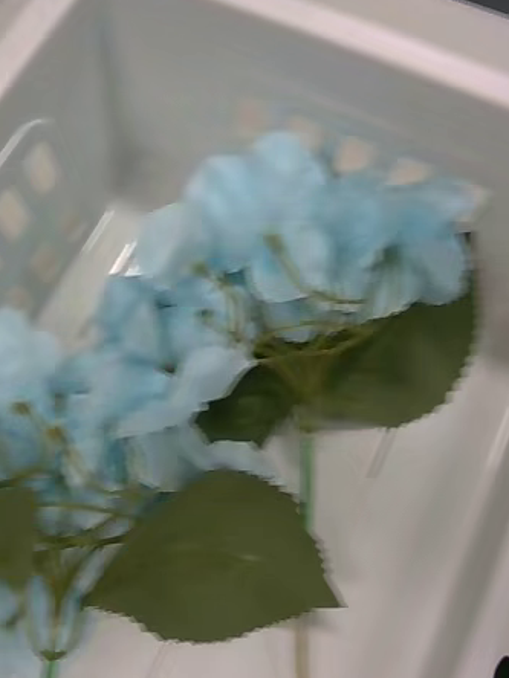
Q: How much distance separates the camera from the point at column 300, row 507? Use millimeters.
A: Approx. 246 millimeters
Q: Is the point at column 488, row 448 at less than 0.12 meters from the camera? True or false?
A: False
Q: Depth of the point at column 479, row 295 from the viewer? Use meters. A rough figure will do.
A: Approx. 0.30 meters
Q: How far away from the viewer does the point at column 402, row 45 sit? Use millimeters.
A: Approx. 228 millimeters
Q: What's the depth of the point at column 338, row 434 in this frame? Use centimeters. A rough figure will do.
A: Approx. 29 centimeters
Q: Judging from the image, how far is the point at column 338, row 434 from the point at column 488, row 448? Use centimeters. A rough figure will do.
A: Approx. 7 centimeters
